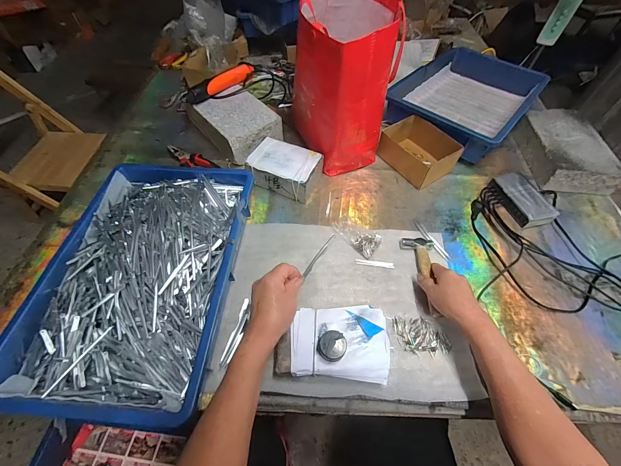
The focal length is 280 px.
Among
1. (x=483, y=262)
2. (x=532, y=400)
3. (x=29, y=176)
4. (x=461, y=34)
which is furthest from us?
(x=461, y=34)

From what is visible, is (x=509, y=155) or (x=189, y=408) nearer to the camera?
(x=189, y=408)

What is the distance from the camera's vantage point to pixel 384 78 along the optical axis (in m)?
0.513

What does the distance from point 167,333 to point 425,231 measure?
499 millimetres

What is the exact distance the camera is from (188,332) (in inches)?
16.72

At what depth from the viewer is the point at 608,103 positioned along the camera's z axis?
113.7cm

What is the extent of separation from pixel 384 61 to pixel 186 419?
1.986 ft

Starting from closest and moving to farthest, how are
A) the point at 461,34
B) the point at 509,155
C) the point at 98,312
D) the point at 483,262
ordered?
the point at 98,312
the point at 483,262
the point at 509,155
the point at 461,34

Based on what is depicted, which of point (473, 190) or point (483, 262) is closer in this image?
point (483, 262)

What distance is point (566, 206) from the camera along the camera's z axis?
0.602 metres

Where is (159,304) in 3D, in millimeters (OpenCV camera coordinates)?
(-229, 109, 423)

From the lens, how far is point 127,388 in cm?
37.4

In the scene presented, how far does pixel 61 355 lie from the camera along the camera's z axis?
1.240 feet

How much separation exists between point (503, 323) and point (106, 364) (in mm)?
613

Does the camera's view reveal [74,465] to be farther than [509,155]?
No

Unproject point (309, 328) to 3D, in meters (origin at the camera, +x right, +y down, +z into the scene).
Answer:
(-0.002, 0.143, 0.419)

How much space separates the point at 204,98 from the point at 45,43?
67.58 inches

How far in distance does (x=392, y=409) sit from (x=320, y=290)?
206 millimetres

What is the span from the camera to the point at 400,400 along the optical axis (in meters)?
0.395

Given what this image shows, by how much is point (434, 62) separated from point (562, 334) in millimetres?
728

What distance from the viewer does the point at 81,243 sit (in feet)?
1.552

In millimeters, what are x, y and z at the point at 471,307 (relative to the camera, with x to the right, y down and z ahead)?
(226, 104, 392)

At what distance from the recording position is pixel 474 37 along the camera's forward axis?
1.065 meters
